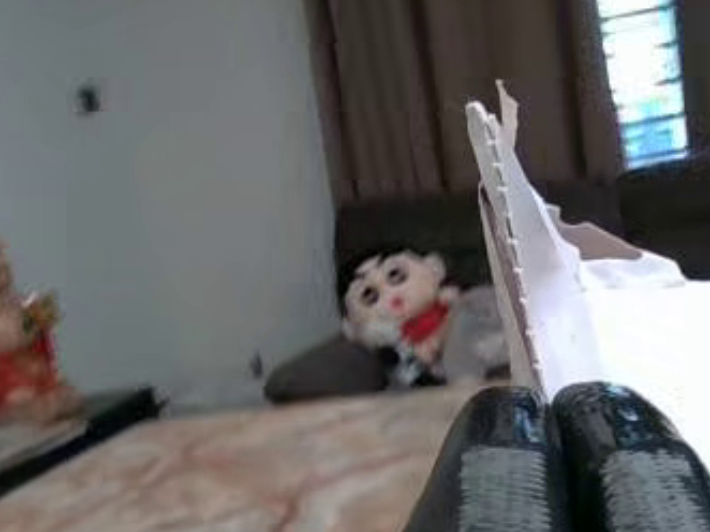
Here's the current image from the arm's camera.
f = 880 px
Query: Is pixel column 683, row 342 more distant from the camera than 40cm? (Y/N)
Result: N
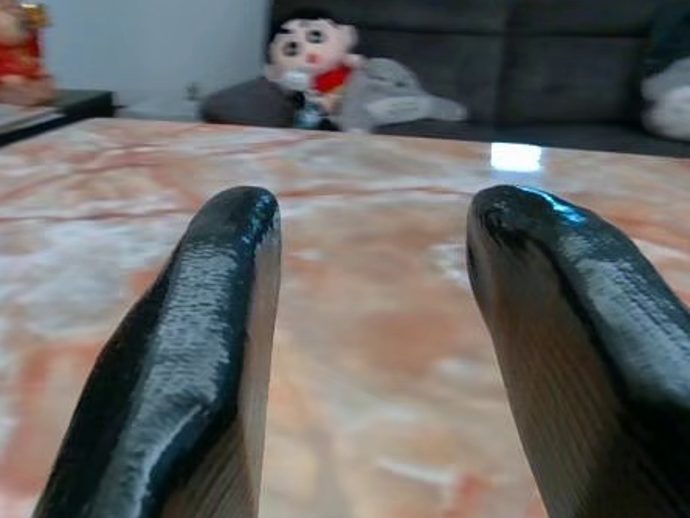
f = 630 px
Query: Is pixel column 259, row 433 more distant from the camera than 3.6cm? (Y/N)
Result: Y
